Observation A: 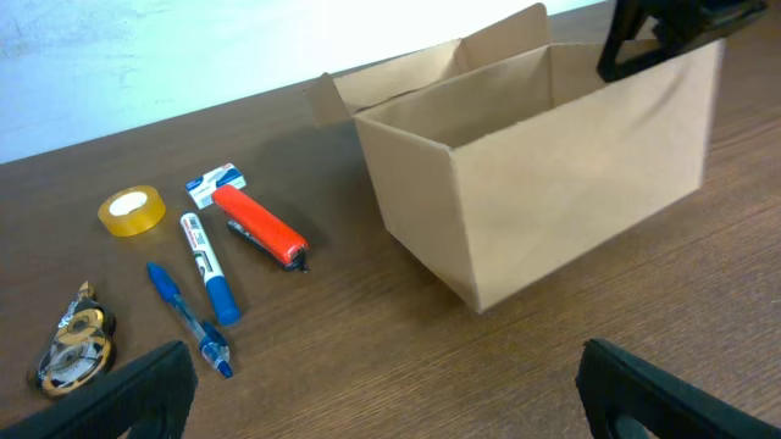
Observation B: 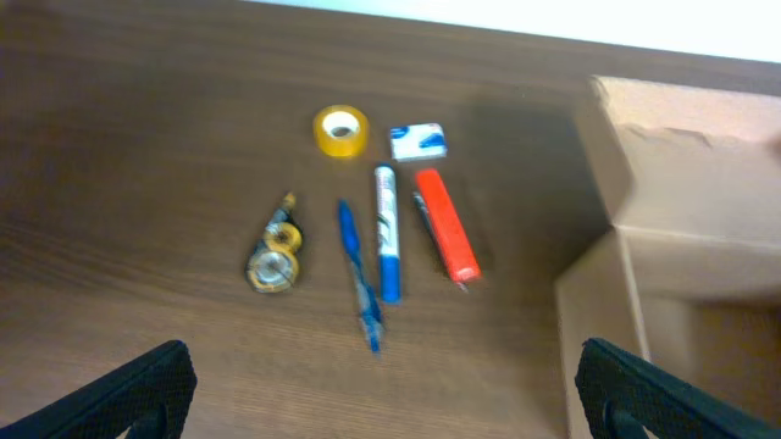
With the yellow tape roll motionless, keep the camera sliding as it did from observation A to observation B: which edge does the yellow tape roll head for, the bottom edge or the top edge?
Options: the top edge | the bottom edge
the top edge

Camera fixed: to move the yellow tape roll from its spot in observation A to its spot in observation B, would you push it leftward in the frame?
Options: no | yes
no

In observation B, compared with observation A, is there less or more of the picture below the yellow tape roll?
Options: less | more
more

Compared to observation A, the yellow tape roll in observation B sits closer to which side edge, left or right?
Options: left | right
right

